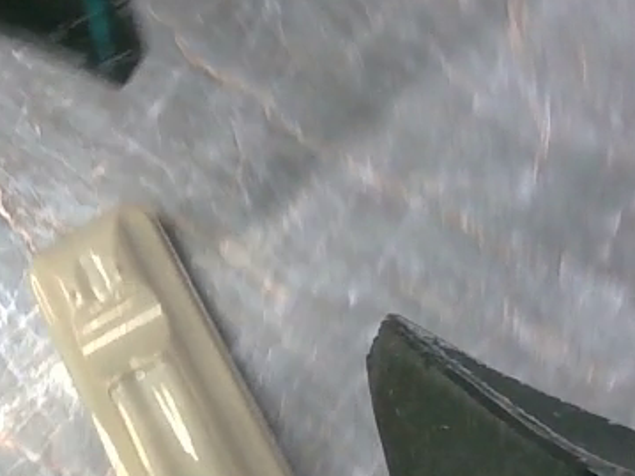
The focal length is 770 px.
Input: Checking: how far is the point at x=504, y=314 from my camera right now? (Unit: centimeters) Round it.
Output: Roughly 25 cm
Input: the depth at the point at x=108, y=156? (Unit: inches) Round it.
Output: Roughly 11 in
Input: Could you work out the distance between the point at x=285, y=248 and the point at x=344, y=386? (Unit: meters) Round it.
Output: Roughly 0.05 m
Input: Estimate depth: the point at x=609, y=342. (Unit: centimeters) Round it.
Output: Roughly 24 cm
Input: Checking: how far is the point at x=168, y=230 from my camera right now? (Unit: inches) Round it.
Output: Roughly 10 in
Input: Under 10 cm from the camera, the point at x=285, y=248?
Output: No
